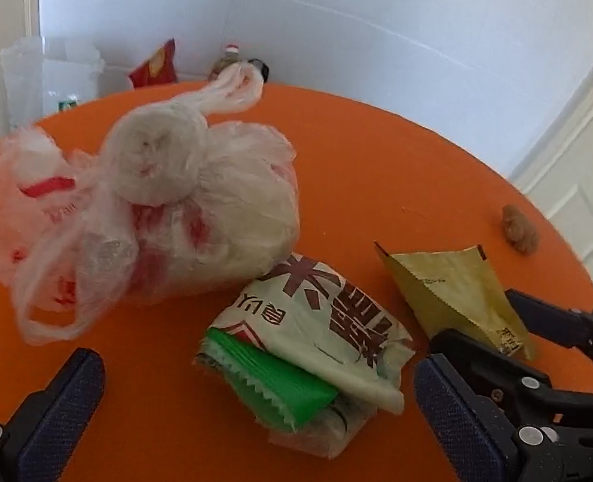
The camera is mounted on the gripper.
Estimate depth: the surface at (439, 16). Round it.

Roughly 80 centimeters from the viewpoint.

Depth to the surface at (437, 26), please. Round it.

It's about 82 centimeters away.

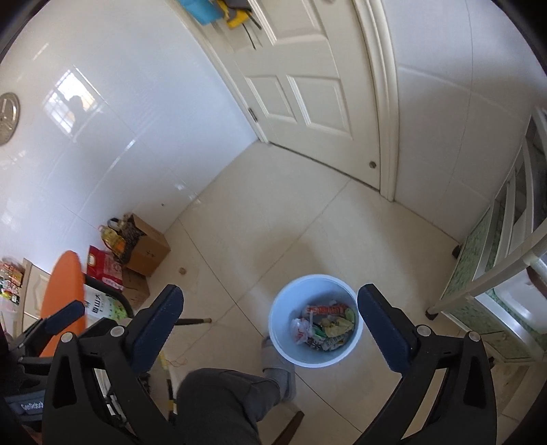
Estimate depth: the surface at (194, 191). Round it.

Roughly 139 centimeters from the viewpoint.

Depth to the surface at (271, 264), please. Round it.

It's about 94 centimeters away.

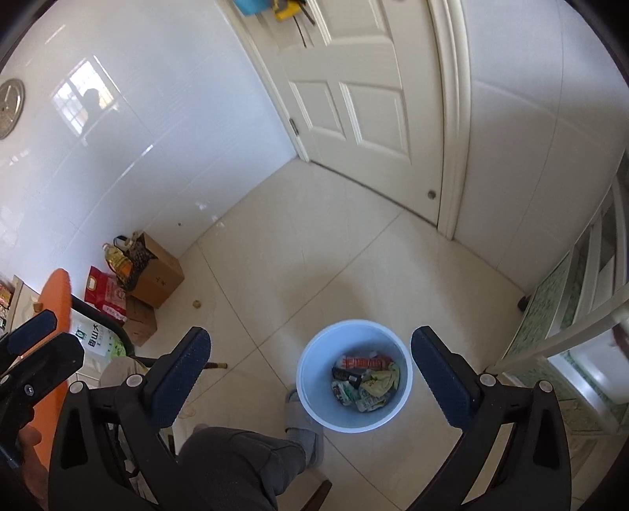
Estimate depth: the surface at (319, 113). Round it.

Roughly 93 centimeters from the viewpoint.

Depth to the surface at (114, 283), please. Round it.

It's about 103 centimeters away.

